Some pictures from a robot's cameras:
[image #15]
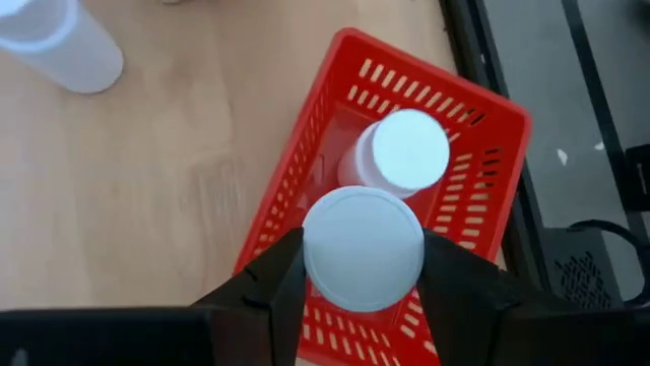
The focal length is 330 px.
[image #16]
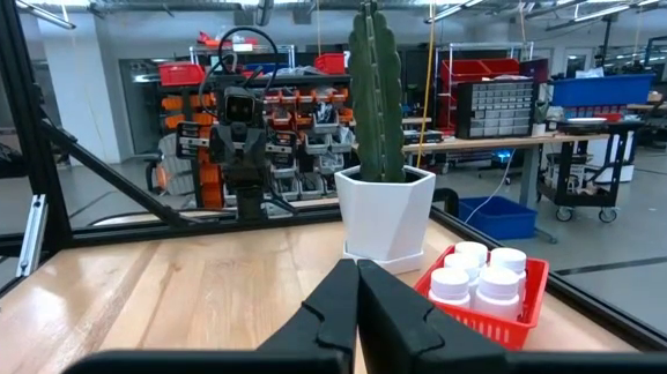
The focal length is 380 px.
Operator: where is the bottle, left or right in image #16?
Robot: right
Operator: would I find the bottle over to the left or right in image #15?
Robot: left
